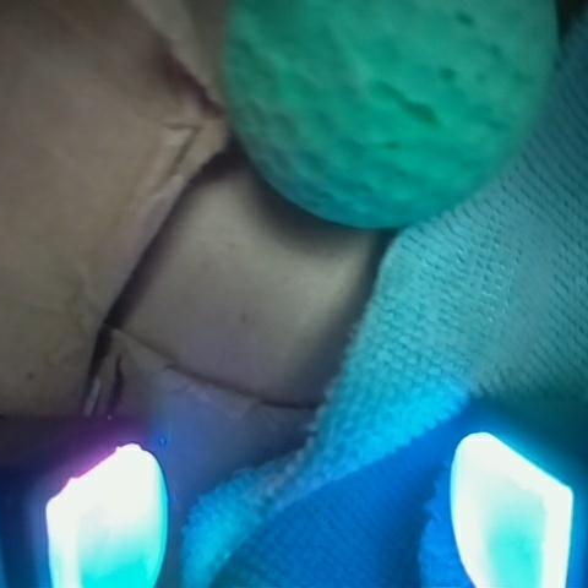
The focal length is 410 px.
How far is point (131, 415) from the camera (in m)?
0.07
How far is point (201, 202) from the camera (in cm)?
6.5
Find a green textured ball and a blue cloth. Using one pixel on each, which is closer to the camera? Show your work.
Green textured ball: at (377, 110), depth ≈ 3.7 cm
Blue cloth: at (556, 287), depth ≈ 6.8 cm
Compare the depths: 3.7 < 6.8
Answer: green textured ball
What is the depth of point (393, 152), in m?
0.04
